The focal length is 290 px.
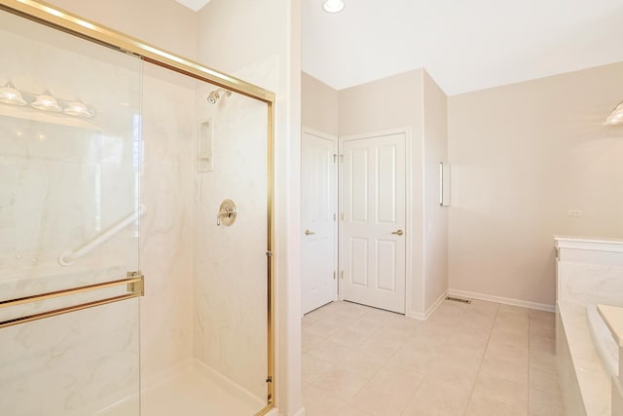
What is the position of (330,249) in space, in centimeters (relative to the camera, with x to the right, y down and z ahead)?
(24, 54, 371)

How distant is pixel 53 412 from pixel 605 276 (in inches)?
147

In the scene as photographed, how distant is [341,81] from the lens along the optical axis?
3561 millimetres

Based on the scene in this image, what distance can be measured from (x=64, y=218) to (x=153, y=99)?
0.97 meters

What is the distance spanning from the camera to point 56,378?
5.27 feet

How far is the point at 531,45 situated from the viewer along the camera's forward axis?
2799mm

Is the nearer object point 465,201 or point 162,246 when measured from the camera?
point 162,246

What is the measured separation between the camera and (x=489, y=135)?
378 centimetres

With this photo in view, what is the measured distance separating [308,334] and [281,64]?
93.7 inches

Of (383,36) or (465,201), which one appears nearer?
(383,36)

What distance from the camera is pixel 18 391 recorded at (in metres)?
1.49

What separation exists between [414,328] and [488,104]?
3.01 meters

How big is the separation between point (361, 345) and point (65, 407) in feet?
6.86

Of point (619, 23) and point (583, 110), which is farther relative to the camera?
point (583, 110)

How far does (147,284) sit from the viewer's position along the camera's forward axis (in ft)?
6.68

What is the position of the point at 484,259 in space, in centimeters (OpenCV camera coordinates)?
(231, 69, 384)

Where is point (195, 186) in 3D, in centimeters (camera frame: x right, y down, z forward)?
(-91, -17, 226)

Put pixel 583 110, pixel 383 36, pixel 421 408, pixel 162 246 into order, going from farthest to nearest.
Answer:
pixel 583 110 → pixel 383 36 → pixel 162 246 → pixel 421 408

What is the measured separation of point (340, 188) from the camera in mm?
3834

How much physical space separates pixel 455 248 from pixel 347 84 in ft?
8.80

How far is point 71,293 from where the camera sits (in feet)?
4.87

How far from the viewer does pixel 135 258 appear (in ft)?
5.66

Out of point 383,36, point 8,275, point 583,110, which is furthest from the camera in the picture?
point 583,110
